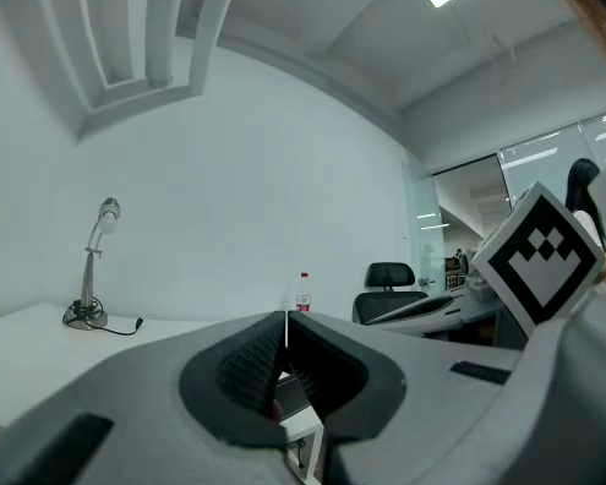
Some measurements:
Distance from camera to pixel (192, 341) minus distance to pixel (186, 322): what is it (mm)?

Roughly -549 mm.

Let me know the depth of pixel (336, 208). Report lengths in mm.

Its depth is about 1175 mm.

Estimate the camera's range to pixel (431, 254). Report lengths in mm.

Somewhere near 1942 mm.

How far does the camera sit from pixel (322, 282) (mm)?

The camera is 1069 mm from pixel (322, 282).

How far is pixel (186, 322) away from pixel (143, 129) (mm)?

Estimated: 886 mm.

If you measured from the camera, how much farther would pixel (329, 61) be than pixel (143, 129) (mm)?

About 1033 mm further away.

